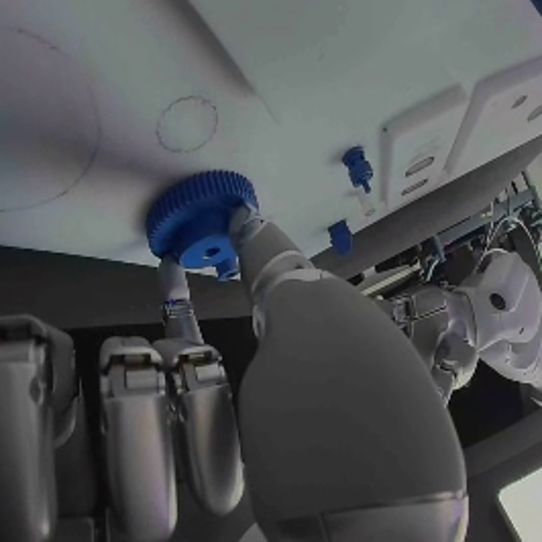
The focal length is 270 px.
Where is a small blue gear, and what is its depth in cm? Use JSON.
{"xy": [190, 221], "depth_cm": 12.6}
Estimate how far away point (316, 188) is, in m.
0.170
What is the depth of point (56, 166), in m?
0.075
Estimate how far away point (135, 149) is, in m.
0.087
